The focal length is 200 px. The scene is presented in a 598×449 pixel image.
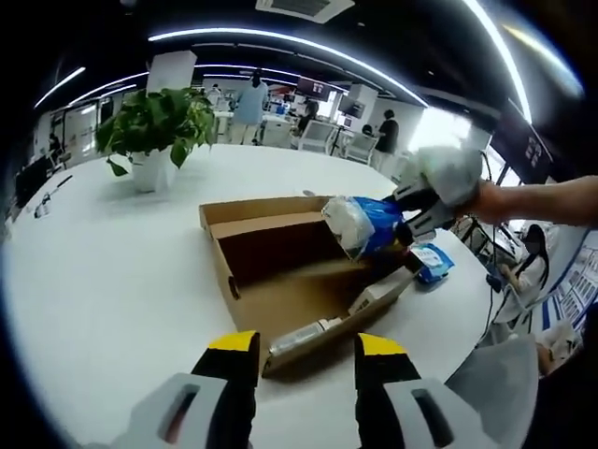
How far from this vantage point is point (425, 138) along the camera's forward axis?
3.686 m

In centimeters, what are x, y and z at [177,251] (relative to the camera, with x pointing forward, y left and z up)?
(29.3, 22.9, -1.3)

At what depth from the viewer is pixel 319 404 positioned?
0.173 m

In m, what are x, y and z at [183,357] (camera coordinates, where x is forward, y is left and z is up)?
(0.172, 0.149, -0.136)

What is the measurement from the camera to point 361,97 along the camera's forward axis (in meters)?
4.306

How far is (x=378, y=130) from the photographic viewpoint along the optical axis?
109.77 inches

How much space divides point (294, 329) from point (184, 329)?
14.9cm

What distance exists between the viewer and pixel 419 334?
281 millimetres

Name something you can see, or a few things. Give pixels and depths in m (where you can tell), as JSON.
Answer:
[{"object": "white table", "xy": [103, 271]}, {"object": "open shoe box", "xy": [280, 281], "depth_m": 0.306}, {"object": "small bottle", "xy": [304, 335]}, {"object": "blue tissue pack", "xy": [364, 224], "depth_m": 0.224}, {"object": "potted plant", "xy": [149, 126]}]

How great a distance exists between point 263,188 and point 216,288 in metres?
0.367

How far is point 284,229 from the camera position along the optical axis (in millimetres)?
276

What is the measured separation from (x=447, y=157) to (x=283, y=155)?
2.756ft

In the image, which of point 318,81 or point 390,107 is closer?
point 318,81

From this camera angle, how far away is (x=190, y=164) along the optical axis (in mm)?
592

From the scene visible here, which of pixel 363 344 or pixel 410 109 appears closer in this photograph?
pixel 363 344

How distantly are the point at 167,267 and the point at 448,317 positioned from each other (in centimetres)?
55.2

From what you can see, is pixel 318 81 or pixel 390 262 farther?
pixel 318 81

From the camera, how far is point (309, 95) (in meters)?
2.487
